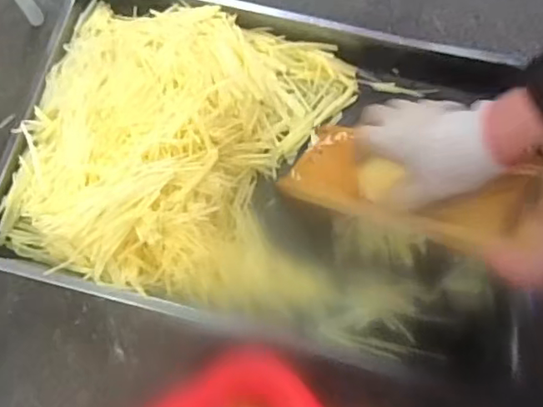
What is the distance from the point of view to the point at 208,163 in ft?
1.99

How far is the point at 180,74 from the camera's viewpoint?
2.044ft

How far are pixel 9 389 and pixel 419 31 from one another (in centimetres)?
63.3

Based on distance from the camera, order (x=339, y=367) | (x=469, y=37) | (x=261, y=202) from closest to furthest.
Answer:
(x=339, y=367) < (x=261, y=202) < (x=469, y=37)

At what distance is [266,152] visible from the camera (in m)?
0.66

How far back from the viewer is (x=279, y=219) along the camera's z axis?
2.120ft

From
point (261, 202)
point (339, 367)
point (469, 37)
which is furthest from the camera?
point (469, 37)

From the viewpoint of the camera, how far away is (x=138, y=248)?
0.58 metres

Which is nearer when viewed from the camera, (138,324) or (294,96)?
(138,324)

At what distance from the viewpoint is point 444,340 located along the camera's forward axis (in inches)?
23.86

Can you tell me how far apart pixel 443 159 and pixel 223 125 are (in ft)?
0.81

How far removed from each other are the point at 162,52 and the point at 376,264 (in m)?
0.33

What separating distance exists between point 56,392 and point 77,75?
0.34 m

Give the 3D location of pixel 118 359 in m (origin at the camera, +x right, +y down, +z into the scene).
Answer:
(-0.161, 0.163, 0.596)

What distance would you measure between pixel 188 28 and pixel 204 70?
59 mm

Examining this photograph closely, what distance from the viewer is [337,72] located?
0.69 meters

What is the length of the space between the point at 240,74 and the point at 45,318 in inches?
13.51

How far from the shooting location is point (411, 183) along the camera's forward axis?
506mm

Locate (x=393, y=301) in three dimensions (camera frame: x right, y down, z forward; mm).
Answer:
(126, 102, 623)

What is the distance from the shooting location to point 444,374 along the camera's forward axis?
1.928ft

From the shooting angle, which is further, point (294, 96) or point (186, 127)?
point (294, 96)

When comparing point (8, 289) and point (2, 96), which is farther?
point (2, 96)

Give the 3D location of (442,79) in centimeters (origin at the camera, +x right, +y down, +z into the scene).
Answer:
(19.9, -14.7, 69.0)
